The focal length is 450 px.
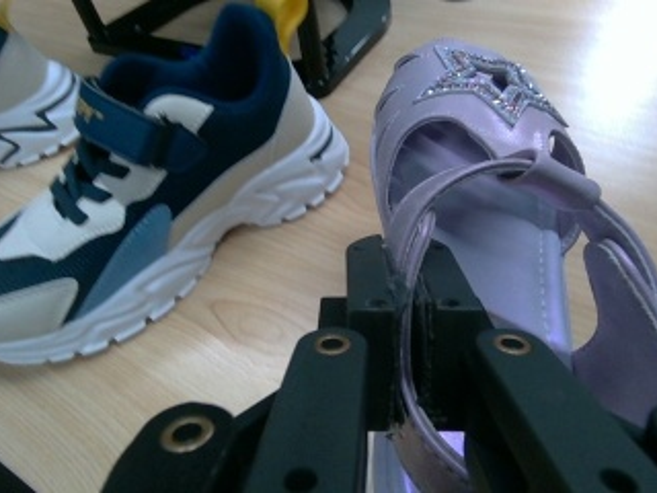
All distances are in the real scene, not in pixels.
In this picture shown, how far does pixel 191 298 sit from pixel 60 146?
0.193 m

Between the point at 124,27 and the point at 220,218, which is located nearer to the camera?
the point at 220,218

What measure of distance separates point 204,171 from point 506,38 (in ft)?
1.017

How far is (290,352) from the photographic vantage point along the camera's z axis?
0.215 meters

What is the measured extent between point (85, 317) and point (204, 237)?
6.7cm

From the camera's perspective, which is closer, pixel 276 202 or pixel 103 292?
pixel 103 292

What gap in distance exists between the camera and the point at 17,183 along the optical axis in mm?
327

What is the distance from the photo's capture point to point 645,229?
0.775ft

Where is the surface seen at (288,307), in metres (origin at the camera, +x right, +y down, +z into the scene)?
(-0.020, 0.031, 0.231)

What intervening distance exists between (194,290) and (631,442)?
0.735 feet

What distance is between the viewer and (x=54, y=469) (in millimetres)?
195

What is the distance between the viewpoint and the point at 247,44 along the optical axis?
0.745ft

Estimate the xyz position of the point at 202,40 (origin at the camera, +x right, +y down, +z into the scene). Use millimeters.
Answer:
(-123, -202, 441)

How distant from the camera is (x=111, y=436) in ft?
0.659

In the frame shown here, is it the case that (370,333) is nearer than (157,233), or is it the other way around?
(370,333)

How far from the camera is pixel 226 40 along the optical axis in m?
0.237

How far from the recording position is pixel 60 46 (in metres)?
0.468
